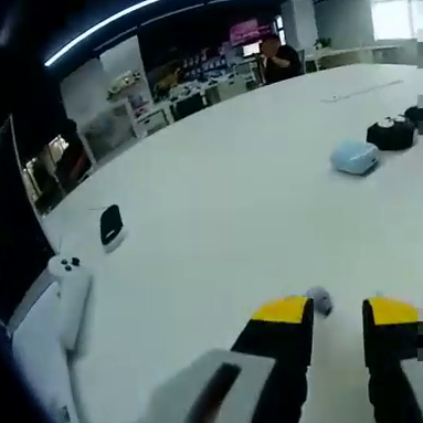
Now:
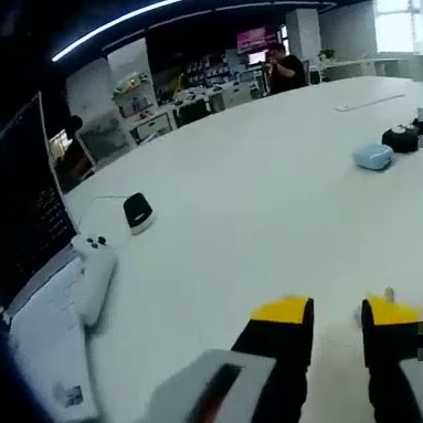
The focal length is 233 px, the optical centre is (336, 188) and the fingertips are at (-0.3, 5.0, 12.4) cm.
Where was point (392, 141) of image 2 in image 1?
[379, 138]
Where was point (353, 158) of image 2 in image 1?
[333, 161]
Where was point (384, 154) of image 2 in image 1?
[367, 154]
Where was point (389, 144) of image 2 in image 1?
[374, 141]
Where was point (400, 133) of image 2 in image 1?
[387, 127]
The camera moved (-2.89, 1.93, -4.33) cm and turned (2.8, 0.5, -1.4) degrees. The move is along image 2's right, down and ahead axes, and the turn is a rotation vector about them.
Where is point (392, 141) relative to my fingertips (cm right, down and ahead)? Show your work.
Match in image 1: (379, 138)
Lens distortion: too large to triangulate
Depth by eye: about 33.5 cm
Right of the camera: about 8.3 cm
Down from the camera: about -6.9 cm
From the fingertips = (right, down, depth) - fingertips = (8.3, -6.9, 33.5) - (-0.3, 5.0, 12.4) = (8.6, -11.9, 21.1) cm
Between the fingers? no
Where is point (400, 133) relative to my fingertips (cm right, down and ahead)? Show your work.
Match in image 1: (387, 127)
Lens distortion: too large to triangulate
Depth by eye: about 33.4 cm
Right of the camera: about 9.6 cm
Down from the camera: about -8.3 cm
From the fingertips = (right, down, depth) - fingertips = (9.6, -8.3, 33.4) - (-0.3, 5.0, 12.4) = (9.9, -13.3, 21.0) cm
Between the fingers? no
